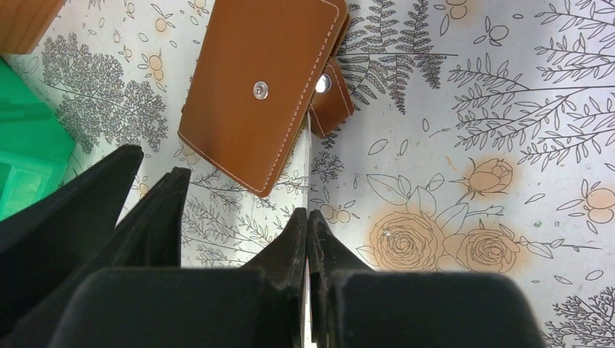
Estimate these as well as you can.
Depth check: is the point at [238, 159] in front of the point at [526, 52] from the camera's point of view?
no
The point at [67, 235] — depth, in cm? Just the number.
14.6
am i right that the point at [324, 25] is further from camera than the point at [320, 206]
no
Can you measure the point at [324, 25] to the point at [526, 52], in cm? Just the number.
8.7
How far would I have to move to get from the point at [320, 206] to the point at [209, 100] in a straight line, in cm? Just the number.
8.9
